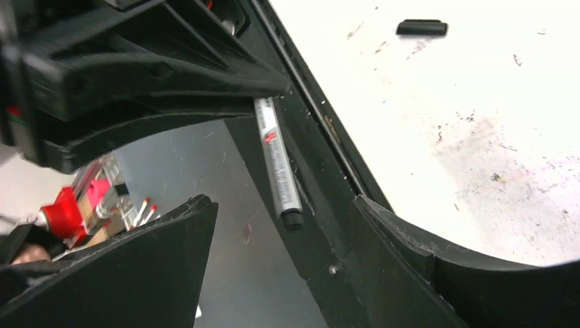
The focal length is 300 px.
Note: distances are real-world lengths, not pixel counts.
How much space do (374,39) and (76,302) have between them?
1.027 feet

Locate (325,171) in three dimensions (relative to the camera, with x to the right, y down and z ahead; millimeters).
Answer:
(45, 10, 356)

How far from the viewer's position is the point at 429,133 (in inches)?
11.00

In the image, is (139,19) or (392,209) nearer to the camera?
(139,19)

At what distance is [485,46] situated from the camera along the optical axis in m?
0.243

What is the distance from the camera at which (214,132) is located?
1.528 ft

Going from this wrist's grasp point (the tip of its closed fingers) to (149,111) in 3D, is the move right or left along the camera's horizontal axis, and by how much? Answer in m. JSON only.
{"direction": "left", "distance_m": 0.065}

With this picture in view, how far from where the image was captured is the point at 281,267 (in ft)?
1.383

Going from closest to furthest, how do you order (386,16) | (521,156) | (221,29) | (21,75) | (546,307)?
(546,307)
(21,75)
(221,29)
(521,156)
(386,16)

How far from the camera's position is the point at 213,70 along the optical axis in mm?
155

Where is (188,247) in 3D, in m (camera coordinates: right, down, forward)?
(-0.036, 0.031, 0.108)

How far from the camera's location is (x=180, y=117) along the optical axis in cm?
15.7

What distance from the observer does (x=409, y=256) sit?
7.9 cm

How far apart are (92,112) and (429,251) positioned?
141 millimetres

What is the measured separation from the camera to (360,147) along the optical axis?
12.75 inches

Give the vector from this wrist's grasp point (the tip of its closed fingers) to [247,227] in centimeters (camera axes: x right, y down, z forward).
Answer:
(-5.9, 7.9, 30.3)

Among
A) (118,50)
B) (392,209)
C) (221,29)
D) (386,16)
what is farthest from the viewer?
(392,209)

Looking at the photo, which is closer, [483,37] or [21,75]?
[21,75]

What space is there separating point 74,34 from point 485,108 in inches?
11.20

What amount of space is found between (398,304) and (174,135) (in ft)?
1.698

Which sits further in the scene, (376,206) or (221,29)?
(221,29)

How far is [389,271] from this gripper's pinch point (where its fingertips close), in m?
0.068

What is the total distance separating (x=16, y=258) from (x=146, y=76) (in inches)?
33.99

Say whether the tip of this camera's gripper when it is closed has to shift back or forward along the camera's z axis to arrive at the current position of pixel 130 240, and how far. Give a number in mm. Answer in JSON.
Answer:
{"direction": "back", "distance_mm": 66}

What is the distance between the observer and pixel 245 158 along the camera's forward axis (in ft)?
1.412

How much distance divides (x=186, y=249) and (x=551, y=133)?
0.274 m

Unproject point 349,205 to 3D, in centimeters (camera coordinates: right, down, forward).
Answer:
(7.1, 4.8, 34.4)
